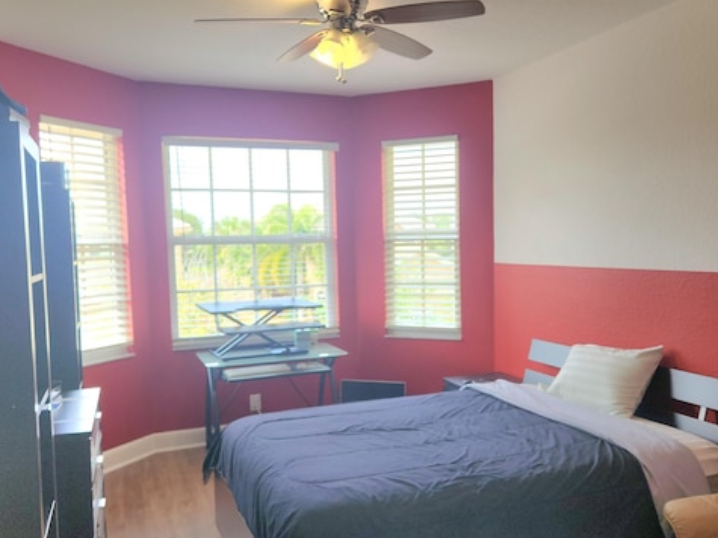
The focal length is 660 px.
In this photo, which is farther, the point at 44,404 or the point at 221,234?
the point at 221,234

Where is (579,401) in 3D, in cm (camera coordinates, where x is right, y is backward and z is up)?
(120, -350, -72)

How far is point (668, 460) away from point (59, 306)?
2.69m

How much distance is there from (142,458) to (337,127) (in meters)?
2.81

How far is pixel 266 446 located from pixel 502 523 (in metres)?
1.06

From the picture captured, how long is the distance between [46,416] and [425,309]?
3.41 m

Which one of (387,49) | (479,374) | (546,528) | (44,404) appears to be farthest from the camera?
(479,374)

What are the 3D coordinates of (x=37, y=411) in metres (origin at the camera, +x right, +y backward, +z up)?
(-0.79, -1.64, -0.35)

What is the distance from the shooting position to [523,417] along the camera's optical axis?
10.7ft

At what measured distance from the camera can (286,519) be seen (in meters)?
2.23

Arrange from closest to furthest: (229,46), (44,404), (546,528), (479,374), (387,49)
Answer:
(44,404) < (546,528) < (387,49) < (229,46) < (479,374)

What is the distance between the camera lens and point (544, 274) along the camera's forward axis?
432cm

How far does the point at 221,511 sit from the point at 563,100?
10.2ft

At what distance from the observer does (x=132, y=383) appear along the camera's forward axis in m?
4.58

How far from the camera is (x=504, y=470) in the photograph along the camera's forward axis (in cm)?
254

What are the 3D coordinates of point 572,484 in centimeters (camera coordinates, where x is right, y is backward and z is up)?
(84, -252, -85)

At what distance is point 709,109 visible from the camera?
10.2 ft

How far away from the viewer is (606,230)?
3.78 meters

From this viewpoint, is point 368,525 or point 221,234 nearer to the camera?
point 368,525

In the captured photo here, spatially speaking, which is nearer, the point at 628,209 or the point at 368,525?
the point at 368,525

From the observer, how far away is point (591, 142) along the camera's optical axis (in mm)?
3867

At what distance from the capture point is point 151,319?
4.76m

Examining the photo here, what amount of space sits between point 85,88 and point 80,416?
8.17ft
